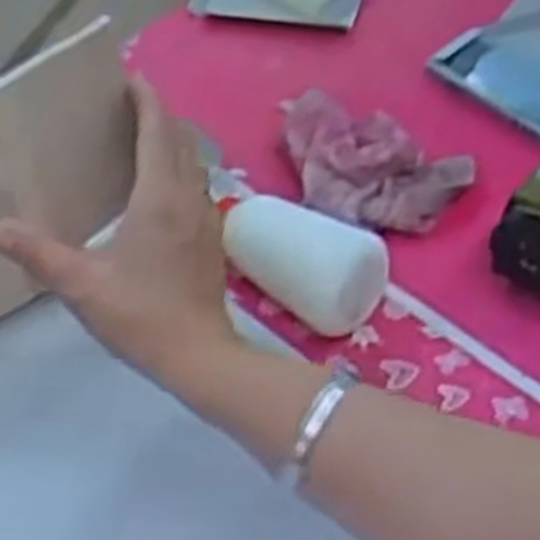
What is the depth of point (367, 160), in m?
0.783
